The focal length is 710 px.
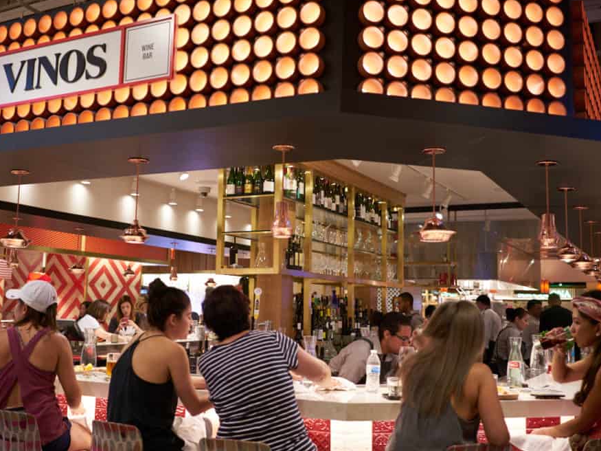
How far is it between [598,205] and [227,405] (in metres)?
5.59

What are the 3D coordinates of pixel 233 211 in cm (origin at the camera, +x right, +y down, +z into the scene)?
(-74, -16, 781)

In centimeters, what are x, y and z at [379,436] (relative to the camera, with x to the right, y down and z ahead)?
(42, 113, 382)

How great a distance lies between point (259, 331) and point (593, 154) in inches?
117

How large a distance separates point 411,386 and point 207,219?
1042cm

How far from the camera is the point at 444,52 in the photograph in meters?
4.29

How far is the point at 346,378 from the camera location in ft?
16.4

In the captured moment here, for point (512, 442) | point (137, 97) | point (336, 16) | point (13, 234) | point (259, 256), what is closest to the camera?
point (512, 442)

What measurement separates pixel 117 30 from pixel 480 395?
135 inches

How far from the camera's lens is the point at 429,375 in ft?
8.48

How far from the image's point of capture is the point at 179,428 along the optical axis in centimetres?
317

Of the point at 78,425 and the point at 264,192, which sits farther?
the point at 264,192

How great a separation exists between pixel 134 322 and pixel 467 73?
7295 millimetres

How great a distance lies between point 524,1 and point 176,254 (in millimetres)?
12567

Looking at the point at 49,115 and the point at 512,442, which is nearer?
the point at 512,442

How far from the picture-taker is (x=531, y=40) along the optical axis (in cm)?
445

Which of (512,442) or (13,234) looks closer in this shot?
(512,442)

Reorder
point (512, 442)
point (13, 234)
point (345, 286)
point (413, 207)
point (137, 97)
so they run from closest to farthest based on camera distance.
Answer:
point (512, 442)
point (137, 97)
point (13, 234)
point (345, 286)
point (413, 207)

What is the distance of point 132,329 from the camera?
9.23m

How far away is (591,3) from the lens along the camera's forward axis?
767 centimetres

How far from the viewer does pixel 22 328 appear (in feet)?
11.0

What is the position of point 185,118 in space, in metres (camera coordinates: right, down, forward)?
(-0.71, -0.66, 4.37)

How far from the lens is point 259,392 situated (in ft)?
9.24
